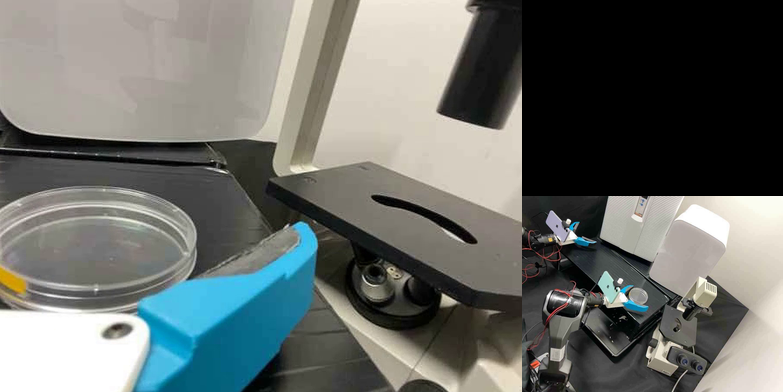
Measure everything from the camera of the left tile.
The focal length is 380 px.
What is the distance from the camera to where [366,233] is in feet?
0.595

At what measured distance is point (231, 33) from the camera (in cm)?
27.6

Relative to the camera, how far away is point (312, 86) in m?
0.263

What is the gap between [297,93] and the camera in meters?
0.268

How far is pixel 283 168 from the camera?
0.272m

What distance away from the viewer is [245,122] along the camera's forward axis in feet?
1.010

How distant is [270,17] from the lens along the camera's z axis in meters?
0.287

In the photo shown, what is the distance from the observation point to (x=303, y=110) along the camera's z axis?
26.5cm
